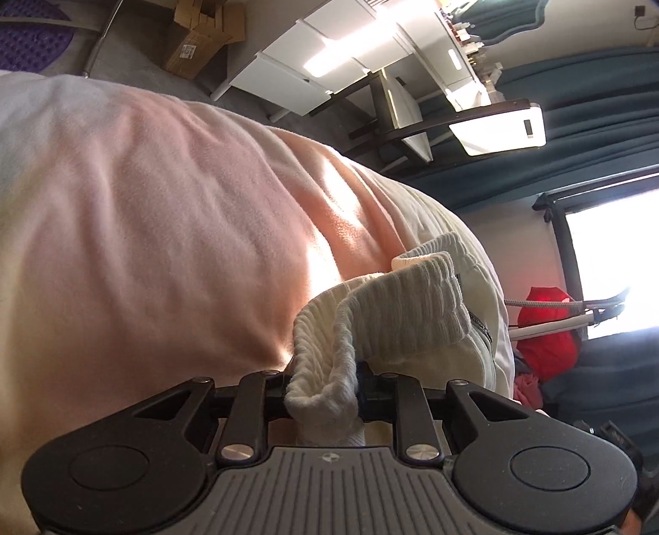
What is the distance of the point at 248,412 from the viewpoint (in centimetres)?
7.6

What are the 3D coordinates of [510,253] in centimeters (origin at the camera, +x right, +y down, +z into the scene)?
(99.8, -9.0, 154.5)

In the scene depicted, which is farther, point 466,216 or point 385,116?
point 466,216

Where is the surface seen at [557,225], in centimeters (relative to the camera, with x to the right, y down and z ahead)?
(124.2, -25.2, 139.1)

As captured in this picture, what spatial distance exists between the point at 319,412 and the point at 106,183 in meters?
0.136

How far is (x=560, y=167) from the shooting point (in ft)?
4.214

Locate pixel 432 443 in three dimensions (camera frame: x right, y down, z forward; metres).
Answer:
(0.024, 0.040, 0.062)

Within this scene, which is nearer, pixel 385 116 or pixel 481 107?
pixel 481 107

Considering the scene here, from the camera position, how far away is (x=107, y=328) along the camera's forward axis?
0.318 feet

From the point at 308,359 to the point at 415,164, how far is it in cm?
143.8

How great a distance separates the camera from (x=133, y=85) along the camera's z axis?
737 mm

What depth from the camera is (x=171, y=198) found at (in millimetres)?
138

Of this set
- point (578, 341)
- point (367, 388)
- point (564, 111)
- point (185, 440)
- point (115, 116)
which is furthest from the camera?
point (564, 111)

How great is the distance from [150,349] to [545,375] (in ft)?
4.766

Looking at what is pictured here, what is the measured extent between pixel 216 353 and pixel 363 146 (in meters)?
1.244

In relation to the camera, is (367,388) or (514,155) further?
(514,155)

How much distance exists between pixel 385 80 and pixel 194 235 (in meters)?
1.352

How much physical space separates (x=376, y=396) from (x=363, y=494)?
0.050 metres

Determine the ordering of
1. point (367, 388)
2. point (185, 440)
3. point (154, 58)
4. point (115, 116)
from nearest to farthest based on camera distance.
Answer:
point (185, 440)
point (367, 388)
point (115, 116)
point (154, 58)

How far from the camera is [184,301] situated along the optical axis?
0.125 m

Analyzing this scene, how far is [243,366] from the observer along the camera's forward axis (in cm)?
13.8

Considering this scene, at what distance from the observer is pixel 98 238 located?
0.107 metres

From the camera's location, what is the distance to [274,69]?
34.82 inches
